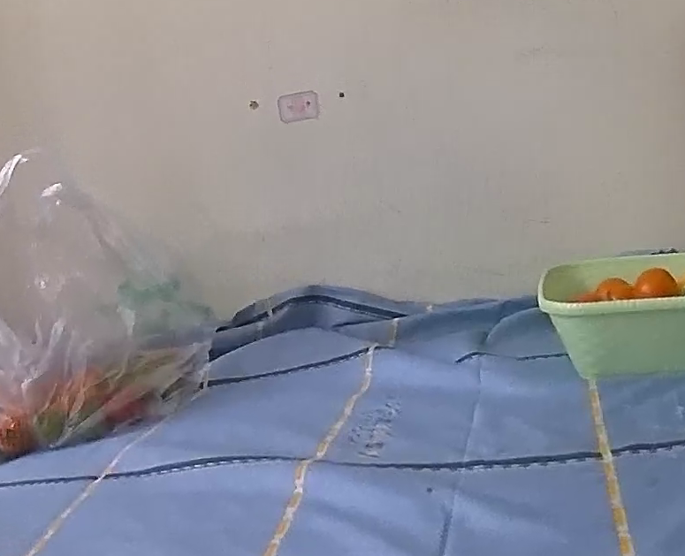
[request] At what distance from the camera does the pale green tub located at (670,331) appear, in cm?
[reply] About 34.7 centimetres from the camera.
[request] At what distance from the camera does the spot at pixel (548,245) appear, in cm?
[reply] About 55.3 centimetres from the camera.
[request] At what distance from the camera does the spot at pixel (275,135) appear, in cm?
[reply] About 56.8 centimetres from the camera.
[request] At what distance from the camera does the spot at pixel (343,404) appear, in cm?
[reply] About 42.5 centimetres from the camera.
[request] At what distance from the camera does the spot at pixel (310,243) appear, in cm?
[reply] About 58.7 centimetres from the camera.
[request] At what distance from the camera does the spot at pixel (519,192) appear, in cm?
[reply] About 54.6 centimetres from the camera.
